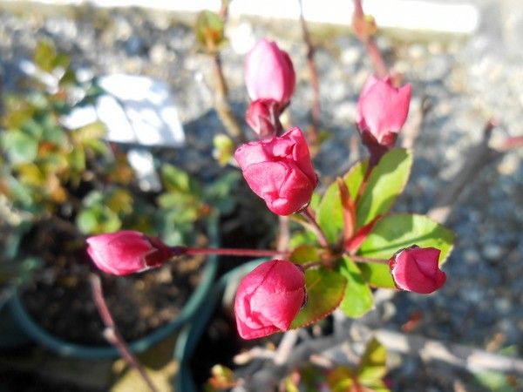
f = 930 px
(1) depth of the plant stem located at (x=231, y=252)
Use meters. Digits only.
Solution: 0.223
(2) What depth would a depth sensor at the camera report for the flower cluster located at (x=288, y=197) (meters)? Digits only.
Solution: 0.198
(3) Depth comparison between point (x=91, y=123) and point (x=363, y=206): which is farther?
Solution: point (x=91, y=123)
